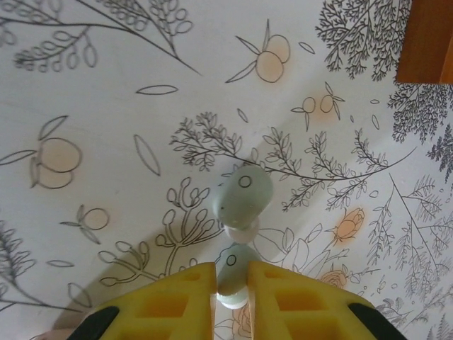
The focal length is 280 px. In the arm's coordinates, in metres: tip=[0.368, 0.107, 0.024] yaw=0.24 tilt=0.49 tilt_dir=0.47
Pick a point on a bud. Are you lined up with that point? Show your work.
Bud: at (231, 272)
Spot straight below the gripper: (217, 257)
Gap right in the picture ≈ 0.003 m
Gap up in the picture ≈ -0.005 m
Picture right, in the arm's axes = (cos(yaw), sin(yaw)) = (cos(0.24), sin(0.24)) = (0.971, 0.238)
Picture up, in the arm's axes = (-sin(yaw), cos(yaw)) = (-0.238, 0.971)
Move = gap right · picture right + gap up · picture up = 0.003 · (0.971, 0.238) + (-0.005) · (-0.238, 0.971) = (0.004, -0.004) m
Target = tip + move = (0.368, 0.107) + (0.004, -0.004) = (0.372, 0.103) m
Length of the move = √(0.004² + (-0.004)²) = 0.006 m
Lined up (within 0.02 m)? 0.006 < 0.02, so yes
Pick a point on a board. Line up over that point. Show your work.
Board: at (428, 39)
Spot straight below the gripper: (217, 257)
Gap right in the picture ≈ 0.089 m
Gap up in the picture ≈ 0.076 m
Picture right, in the arm's axes = (cos(yaw), sin(yaw)) = (cos(0.24), sin(0.24)) = (0.971, 0.238)
Picture up, in the arm's axes = (-sin(yaw), cos(yaw)) = (-0.238, 0.971)
Move = gap right · picture right + gap up · picture up = 0.089 · (0.971, 0.238) + 0.076 · (-0.238, 0.971) = (0.068, 0.095) m
Target = tip + move = (0.368, 0.107) + (0.068, 0.095) = (0.436, 0.202) m
Length of the move = √(0.068² + 0.095²) = 0.117 m
Lined up already (within 0.02 m)? 0.117 ≥ 0.02, so no
